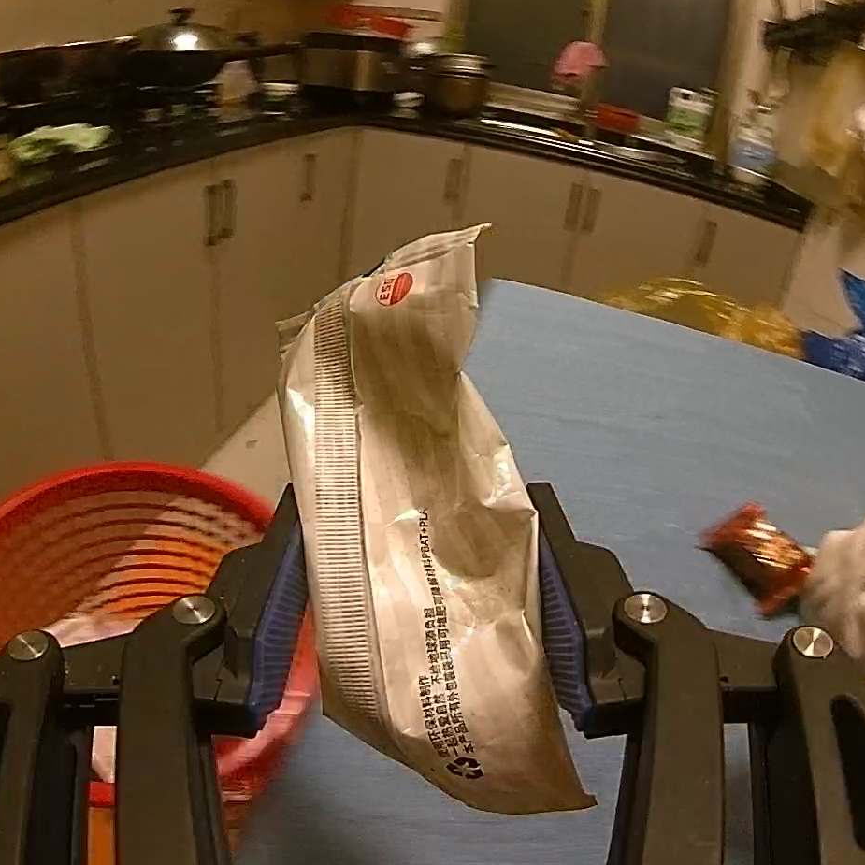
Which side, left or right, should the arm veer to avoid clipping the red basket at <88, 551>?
Right.
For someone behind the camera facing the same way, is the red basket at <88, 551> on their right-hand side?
No.
